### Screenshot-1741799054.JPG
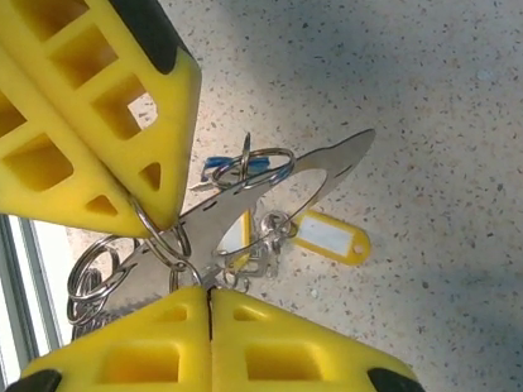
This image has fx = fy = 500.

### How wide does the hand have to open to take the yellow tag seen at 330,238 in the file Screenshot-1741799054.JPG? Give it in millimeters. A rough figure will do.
23 mm.

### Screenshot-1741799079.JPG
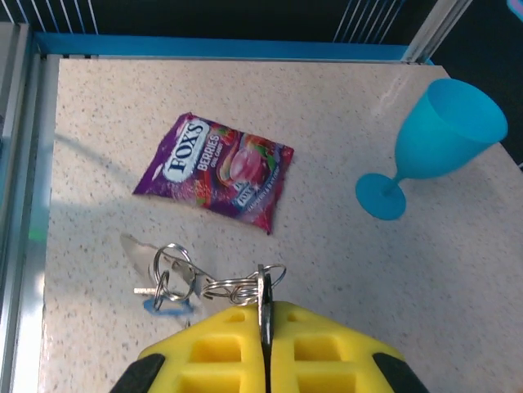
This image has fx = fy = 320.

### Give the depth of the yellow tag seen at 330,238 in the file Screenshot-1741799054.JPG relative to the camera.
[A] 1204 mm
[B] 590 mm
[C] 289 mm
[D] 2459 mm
[C] 289 mm

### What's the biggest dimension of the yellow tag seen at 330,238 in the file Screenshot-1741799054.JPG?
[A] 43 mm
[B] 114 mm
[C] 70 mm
[A] 43 mm

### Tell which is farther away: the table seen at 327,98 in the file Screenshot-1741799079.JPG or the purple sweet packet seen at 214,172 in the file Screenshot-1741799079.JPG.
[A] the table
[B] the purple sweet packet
[A] the table

